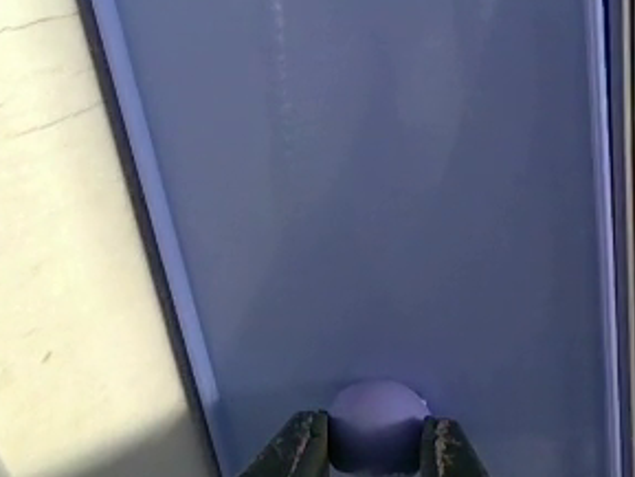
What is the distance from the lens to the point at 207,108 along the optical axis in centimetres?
14.0

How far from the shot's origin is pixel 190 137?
14.2 cm

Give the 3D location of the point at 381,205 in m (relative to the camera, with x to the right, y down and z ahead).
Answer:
(0.010, -0.005, 0.134)

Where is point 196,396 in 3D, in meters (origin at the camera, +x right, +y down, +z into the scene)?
(-0.023, 0.030, 0.165)

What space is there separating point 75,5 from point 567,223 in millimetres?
82

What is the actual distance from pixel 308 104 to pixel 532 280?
0.141 ft

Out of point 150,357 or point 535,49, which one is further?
point 150,357

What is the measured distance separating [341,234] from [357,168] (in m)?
0.011

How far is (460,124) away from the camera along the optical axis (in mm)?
125

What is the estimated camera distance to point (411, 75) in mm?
126

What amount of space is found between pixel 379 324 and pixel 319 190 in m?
0.024

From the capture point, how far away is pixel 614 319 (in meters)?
0.129

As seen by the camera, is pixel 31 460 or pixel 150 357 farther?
pixel 150 357

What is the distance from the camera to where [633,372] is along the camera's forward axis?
0.173m

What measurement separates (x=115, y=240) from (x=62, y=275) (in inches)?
0.57

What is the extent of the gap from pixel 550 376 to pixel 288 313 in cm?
4.5

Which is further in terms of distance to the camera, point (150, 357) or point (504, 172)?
point (150, 357)

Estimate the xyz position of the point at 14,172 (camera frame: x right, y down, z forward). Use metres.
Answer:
(-0.042, -0.009, 0.127)

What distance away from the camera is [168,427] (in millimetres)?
156

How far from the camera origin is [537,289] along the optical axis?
0.130 m

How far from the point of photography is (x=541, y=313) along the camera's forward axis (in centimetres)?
13.1
